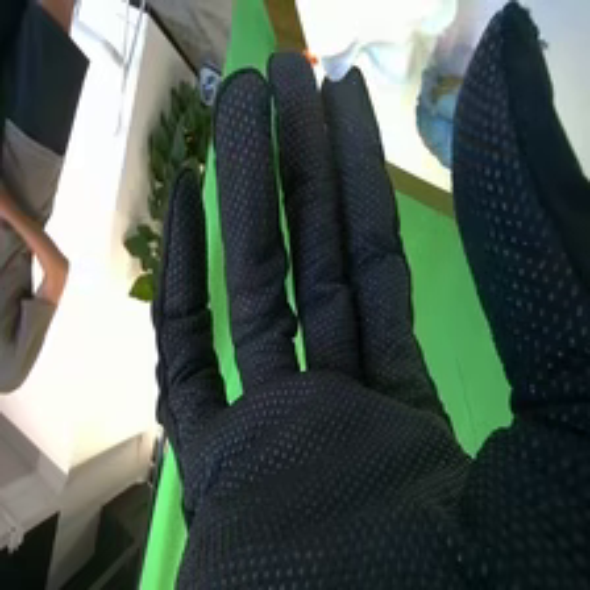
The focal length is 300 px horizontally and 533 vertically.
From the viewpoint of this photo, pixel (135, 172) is 2952 mm away.
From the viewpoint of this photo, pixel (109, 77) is 2779 mm away.
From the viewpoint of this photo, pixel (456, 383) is 704 mm away.
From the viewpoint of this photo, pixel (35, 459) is 2959 mm away.
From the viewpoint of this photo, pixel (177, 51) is 3140 mm away.
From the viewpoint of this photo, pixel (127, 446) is 3575 mm away.
